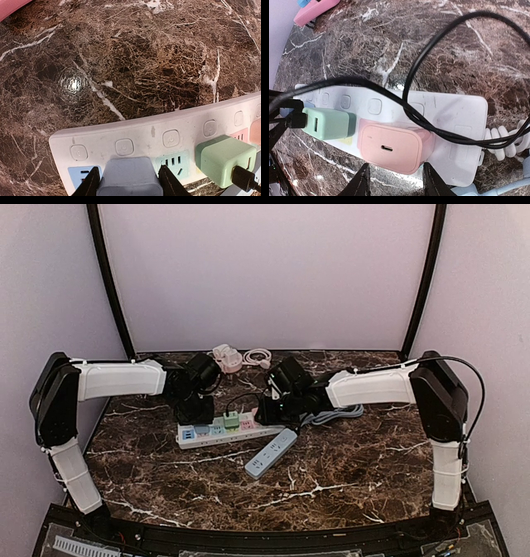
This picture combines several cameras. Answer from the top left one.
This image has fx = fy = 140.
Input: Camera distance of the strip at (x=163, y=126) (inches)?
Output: 4.5
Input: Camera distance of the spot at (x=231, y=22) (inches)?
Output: 5.6
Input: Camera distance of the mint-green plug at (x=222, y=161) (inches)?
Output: 3.0
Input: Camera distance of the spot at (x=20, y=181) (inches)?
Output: 5.8
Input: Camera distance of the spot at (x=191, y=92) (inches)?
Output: 5.7
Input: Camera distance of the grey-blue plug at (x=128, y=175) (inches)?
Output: 3.3
